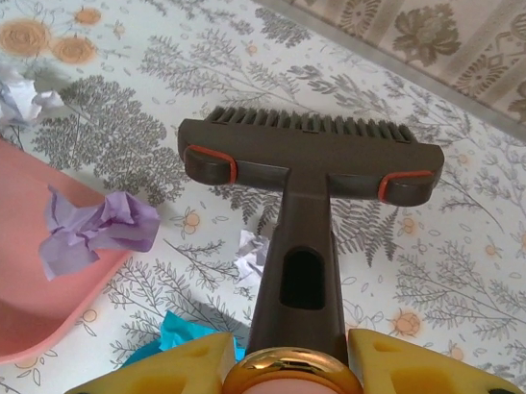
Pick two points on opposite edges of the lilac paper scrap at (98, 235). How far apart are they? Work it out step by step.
True size ≈ 7.1 cm
Endpoints: (50, 233), (154, 238)
Size in the image = √((154 − 50)² + (238 − 233)²) = 104 px
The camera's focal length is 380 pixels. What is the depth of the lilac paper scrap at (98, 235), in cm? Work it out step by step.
Distance from the camera = focal length × true size / size in the image = 380 × 7.1 / 104 = 25.9 cm
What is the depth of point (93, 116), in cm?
29.8
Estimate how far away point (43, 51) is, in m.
0.309
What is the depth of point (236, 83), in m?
0.336
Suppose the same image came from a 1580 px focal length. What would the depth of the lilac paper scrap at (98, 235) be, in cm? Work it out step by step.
Distance from the camera = focal length × true size / size in the image = 1580 × 7.1 / 104 = 107.9 cm
